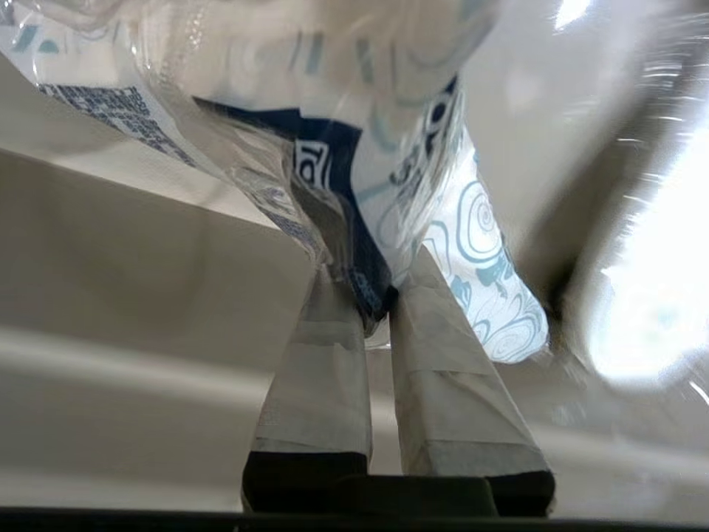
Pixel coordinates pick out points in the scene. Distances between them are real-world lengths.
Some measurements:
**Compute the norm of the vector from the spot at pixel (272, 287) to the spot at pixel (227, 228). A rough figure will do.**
67 mm

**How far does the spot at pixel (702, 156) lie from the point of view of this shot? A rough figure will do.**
350 mm

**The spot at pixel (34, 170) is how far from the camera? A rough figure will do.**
308 mm

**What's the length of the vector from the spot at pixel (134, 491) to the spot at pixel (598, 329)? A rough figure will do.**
339 mm

